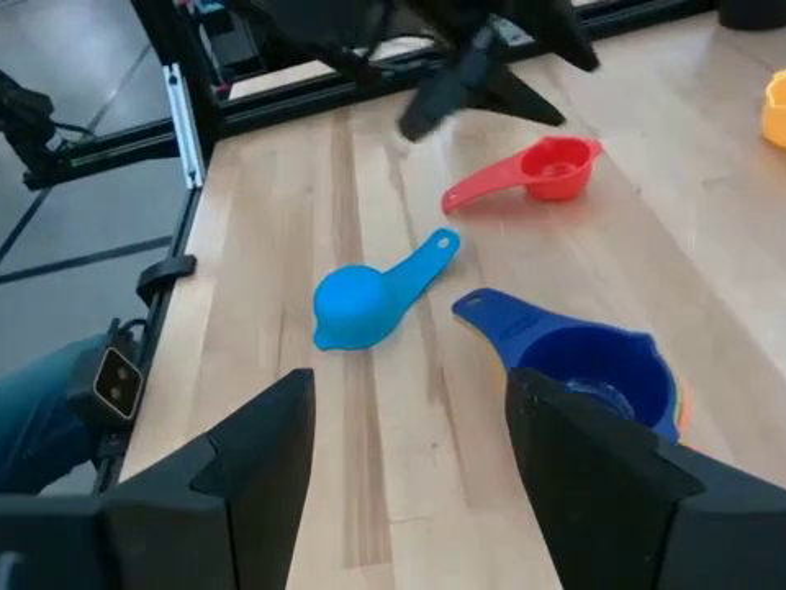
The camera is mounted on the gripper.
Prompt: whats the distance to the handle located at 418,269 from the gripper fingers
A rough figure will do.
Response: About 310mm.

